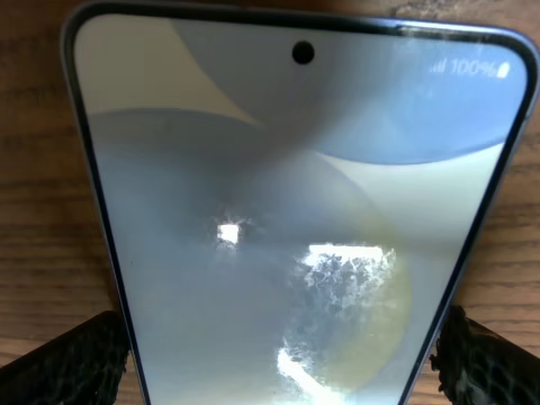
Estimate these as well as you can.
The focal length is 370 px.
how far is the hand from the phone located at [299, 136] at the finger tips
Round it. 6 centimetres
